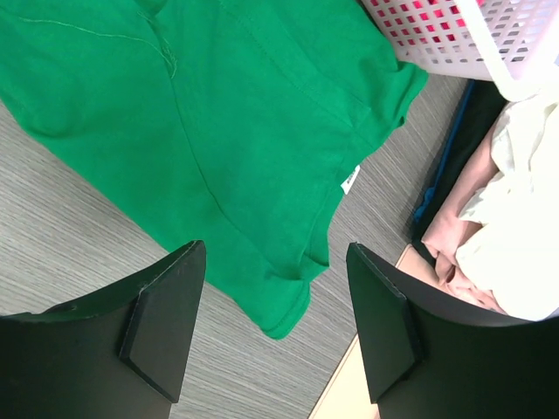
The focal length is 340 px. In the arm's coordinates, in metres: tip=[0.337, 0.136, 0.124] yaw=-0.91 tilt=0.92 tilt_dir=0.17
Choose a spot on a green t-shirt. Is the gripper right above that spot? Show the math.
Green t-shirt: at (220, 118)
Going straight down, the gripper lands at: (205, 224)
Gap right in the picture: about 0.012 m
Gap up in the picture: about 0.071 m
Picture right, in the arm's axes = (cos(yaw), sin(yaw)) = (cos(-0.91), sin(-0.91)) = (0.614, -0.790)
Picture up, in the arm's axes = (-sin(yaw), cos(yaw)) = (0.790, 0.614)
Move = gap right * picture right + gap up * picture up = 0.012 * (0.614, -0.790) + 0.071 * (0.790, 0.614) = (0.063, 0.034) m
Target = tip + move = (0.337, 0.136) + (0.063, 0.034) = (0.400, 0.170) m
Distance to move = sqrt(0.063^2 + 0.034^2) = 0.072 m
Lined up (within 0.02 m)? 0.072 >= 0.02, so no
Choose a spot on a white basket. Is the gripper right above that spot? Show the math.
White basket: at (503, 41)
Going straight down, the gripper lands at: (205, 224)
Gap right in the picture: about 0.243 m
Gap up in the picture: about 0.147 m
Picture right, in the arm's axes = (cos(yaw), sin(yaw)) = (cos(-0.91), sin(-0.91)) = (0.614, -0.790)
Picture up, in the arm's axes = (-sin(yaw), cos(yaw)) = (0.790, 0.614)
Move = gap right * picture right + gap up * picture up = 0.243 * (0.614, -0.790) + 0.147 * (0.790, 0.614) = (0.265, -0.102) m
Target = tip + move = (0.337, 0.136) + (0.265, -0.102) = (0.602, 0.034) m
Distance to move = sqrt(0.265^2 + (-0.102)^2) = 0.284 m
Lined up (within 0.02 m)? 0.284 >= 0.02, so no
